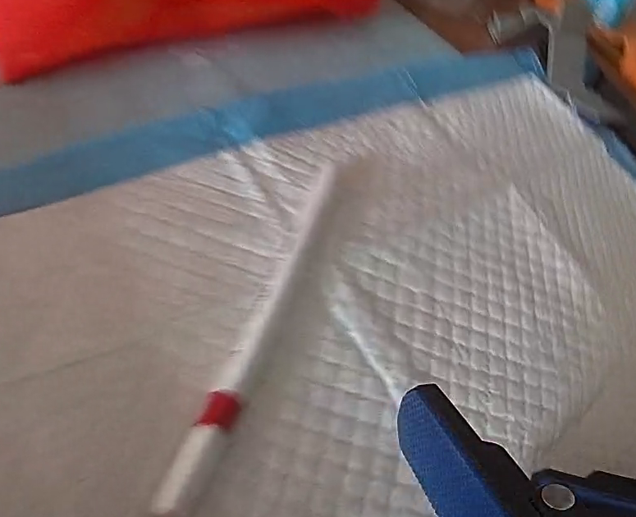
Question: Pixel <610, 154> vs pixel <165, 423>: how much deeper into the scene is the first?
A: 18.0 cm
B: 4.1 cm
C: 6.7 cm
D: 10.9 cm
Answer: A

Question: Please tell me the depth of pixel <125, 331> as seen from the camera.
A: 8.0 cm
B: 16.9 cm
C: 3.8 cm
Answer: B

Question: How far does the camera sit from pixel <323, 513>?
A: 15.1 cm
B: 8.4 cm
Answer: A

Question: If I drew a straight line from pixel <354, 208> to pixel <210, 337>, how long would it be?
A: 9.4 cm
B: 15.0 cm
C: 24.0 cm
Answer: A

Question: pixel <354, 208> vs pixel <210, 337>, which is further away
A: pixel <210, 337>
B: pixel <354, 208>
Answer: B

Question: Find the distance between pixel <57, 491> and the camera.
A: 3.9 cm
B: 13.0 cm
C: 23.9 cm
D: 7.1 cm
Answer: B

